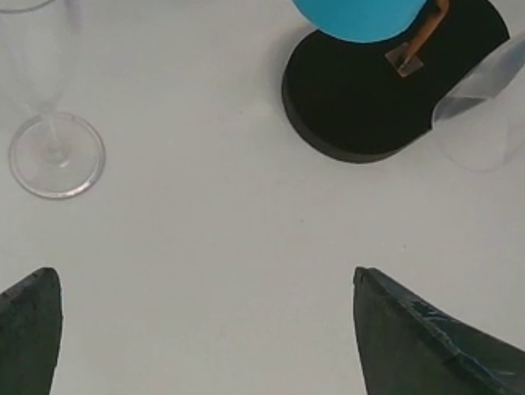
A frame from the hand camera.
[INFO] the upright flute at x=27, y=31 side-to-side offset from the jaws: 8.0 cm to the left
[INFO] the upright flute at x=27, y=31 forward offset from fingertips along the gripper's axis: 15.4 cm
